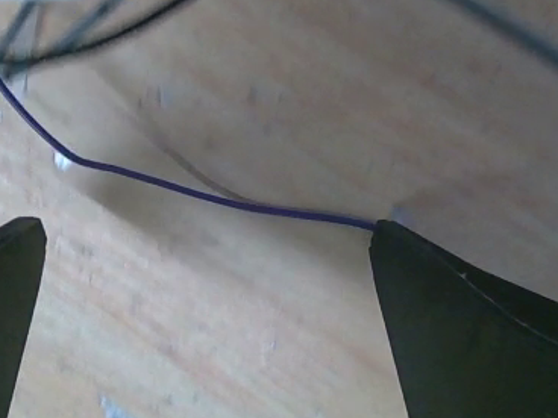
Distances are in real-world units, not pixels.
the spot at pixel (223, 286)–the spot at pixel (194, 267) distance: 1cm.
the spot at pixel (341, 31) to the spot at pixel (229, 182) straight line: 5cm.
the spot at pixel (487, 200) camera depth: 15cm.
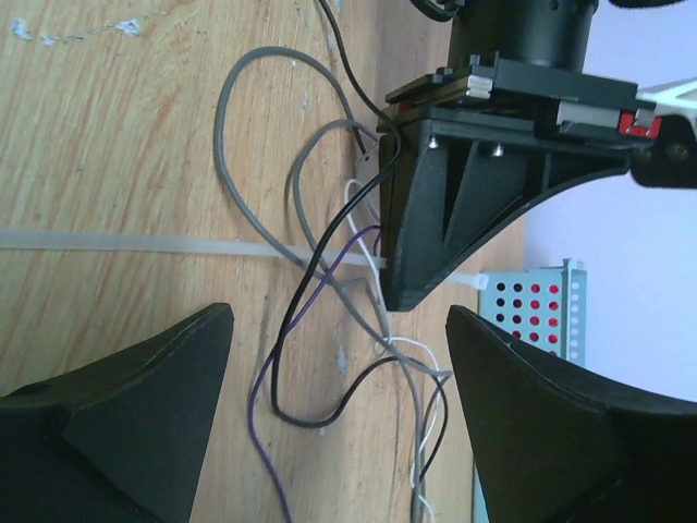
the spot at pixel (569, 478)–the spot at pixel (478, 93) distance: 12cm.
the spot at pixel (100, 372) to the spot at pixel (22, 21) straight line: 9cm.
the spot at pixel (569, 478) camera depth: 7cm.
